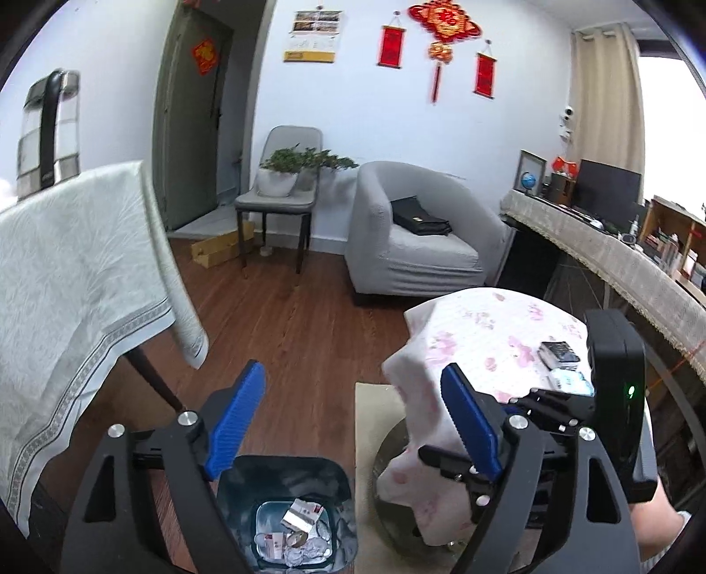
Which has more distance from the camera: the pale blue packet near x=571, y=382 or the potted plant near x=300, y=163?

the potted plant

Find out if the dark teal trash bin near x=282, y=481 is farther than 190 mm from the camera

yes

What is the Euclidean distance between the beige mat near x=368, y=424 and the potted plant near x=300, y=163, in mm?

1147 mm

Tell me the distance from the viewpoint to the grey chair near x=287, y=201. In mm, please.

1261 mm

